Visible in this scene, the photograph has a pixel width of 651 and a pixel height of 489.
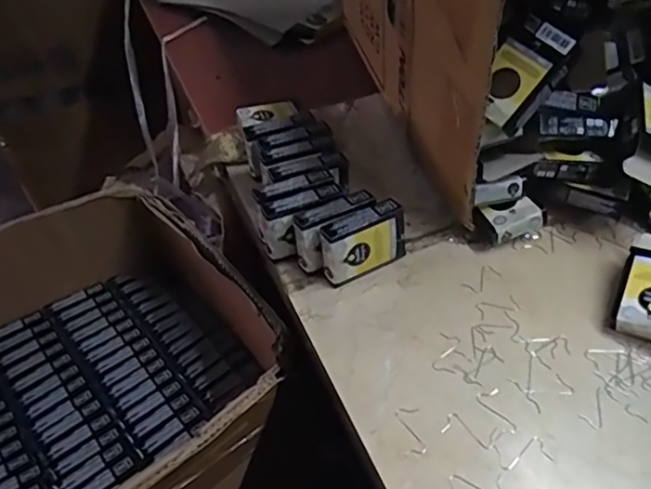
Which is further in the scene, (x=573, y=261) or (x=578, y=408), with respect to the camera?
(x=573, y=261)

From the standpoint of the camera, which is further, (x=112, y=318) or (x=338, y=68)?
(x=338, y=68)

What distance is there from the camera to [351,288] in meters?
0.50

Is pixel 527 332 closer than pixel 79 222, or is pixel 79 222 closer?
pixel 527 332

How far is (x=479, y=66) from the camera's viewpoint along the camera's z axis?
0.41m

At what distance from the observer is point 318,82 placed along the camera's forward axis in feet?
2.91

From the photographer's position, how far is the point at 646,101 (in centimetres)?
48.7

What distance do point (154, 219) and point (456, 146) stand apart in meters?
0.41

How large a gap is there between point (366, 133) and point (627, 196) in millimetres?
300

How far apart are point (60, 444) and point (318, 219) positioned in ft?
1.19

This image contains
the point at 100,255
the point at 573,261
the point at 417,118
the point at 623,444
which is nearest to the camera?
the point at 623,444

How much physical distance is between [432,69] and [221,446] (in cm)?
37.5

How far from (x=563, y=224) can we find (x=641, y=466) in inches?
9.36

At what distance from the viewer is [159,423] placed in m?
0.61

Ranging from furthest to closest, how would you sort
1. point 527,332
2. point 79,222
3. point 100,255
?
1. point 100,255
2. point 79,222
3. point 527,332

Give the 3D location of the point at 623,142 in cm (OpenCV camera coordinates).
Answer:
(25.8, -8.8, 48.7)

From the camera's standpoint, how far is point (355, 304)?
0.49 meters

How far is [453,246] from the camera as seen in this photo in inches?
20.98

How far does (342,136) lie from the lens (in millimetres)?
664

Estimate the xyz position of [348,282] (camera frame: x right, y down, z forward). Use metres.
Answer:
(0.020, 0.033, 0.504)

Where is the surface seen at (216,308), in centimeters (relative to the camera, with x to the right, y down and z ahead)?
(-12.6, 7.4, 68.7)

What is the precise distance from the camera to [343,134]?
668mm

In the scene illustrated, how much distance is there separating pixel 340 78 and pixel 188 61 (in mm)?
255
